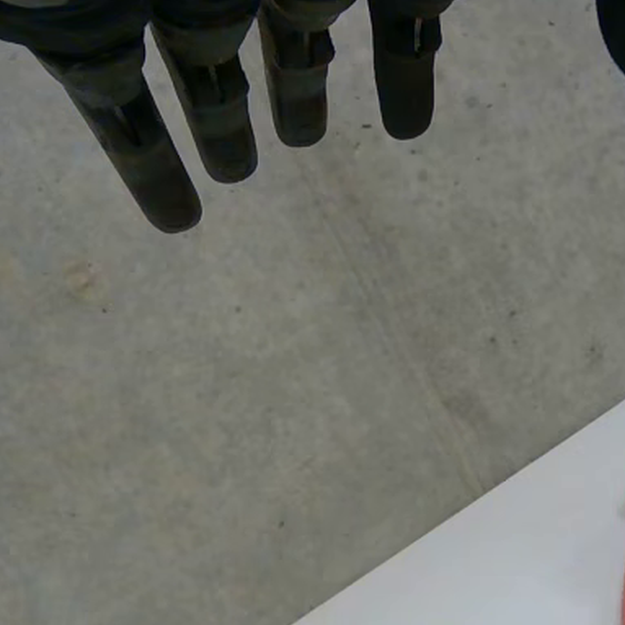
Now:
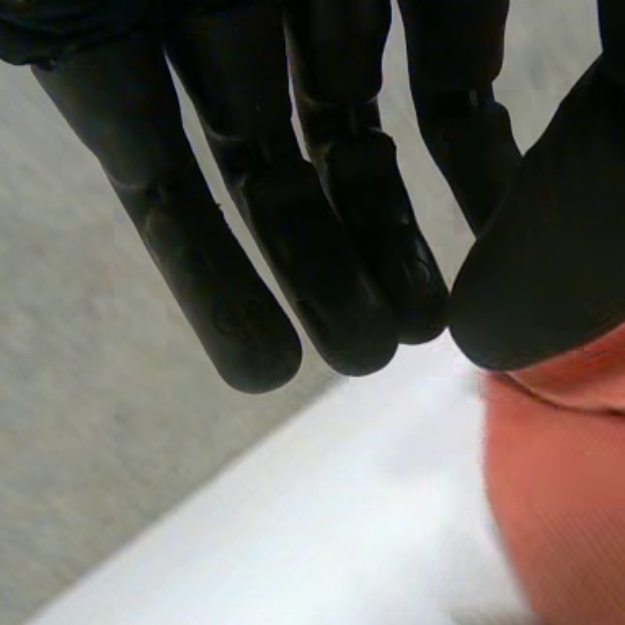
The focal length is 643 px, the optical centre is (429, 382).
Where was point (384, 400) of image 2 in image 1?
[518, 538]
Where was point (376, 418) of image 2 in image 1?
[512, 557]
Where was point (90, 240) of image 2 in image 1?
[278, 369]
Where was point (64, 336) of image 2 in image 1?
[246, 450]
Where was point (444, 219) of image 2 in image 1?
[578, 360]
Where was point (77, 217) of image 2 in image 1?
[270, 350]
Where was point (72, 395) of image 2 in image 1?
[246, 501]
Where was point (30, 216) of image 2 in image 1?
[234, 348]
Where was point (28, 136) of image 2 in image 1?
[242, 282]
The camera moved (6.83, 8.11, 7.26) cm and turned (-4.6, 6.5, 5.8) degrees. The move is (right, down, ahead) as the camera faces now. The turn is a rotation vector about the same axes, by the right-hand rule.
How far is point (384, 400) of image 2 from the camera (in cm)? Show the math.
Same point in image 1: (518, 538)
Lens distortion: small
With the camera's turn undone = (518, 538) rotated by (4.6, -6.5, -5.8) degrees = (456, 477)
Shift in y = 477 − 400 = 77 px
Pixels from centre = 477 − 382 = 95 px
Depth = (focal length × move down − pixels from centre × move ahead) / shift = (643 × 8.11 − 95 × 7.26) / 77 = (5214.73 − 689.7) / 77 = 4525.03 / 77 = 58.8 cm
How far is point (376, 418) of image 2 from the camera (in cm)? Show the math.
Same point in image 1: (512, 557)
Lens distortion: small
With the camera's turn undone = (512, 557) rotated by (4.6, -6.5, -5.8) degrees = (452, 496)
Shift in y = 496 − 418 = 78 px
Pixels from centre = 496 − 382 = 114 px
Depth = (focal length × move down − pixels from centre × move ahead) / shift = (643 × 8.11 − 114 × 7.26) / 78 = (5214.73 − 827.64) / 78 = 4387.09 / 78 = 56.2 cm
